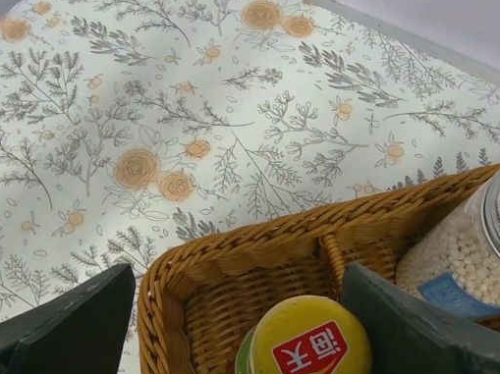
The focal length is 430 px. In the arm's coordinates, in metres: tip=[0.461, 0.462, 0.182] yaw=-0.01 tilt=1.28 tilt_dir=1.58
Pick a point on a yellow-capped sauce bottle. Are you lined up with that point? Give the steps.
Yellow-capped sauce bottle: pixel (305, 354)
Going straight down, the gripper lands at: (257, 339)
Gap right in the picture ~ 0.020 m
Gap up in the picture ~ -0.031 m
Picture right, in the arm's axes = (cos(yaw), sin(yaw)) = (cos(-0.01), sin(-0.01)) = (1.000, -0.010)
Picture up, in the arm's axes = (-sin(yaw), cos(yaw)) = (0.010, 1.000)
Move = gap right * picture right + gap up * picture up = 0.020 * (1.000, -0.010) + (-0.031) * (0.010, 1.000) = (0.020, -0.031) m
Goal = tip + move = (0.461, 0.462) + (0.020, -0.031) = (0.481, 0.431) m
Distance to move = sqrt(0.020**2 + (-0.031)**2) = 0.037 m
Lined up (within 0.02 m)? 0.037 >= 0.02, so no
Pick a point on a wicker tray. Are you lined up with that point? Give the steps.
Wicker tray: pixel (220, 278)
Going straight down, the gripper lands at: (257, 339)
Gap right in the picture ~ -0.024 m
Gap up in the picture ~ 0.041 m
Picture right, in the arm's axes = (cos(yaw), sin(yaw)) = (cos(-0.01), sin(-0.01)) = (1.000, -0.010)
Picture up, in the arm's axes = (-sin(yaw), cos(yaw)) = (0.010, 1.000)
Move = gap right * picture right + gap up * picture up = -0.024 * (1.000, -0.010) + 0.041 * (0.010, 1.000) = (-0.024, 0.041) m
Goal = tip + move = (0.461, 0.462) + (-0.024, 0.041) = (0.437, 0.503) m
Distance to move = sqrt((-0.024)**2 + 0.041**2) = 0.048 m
Lined up (within 0.02 m)? 0.048 >= 0.02, so no
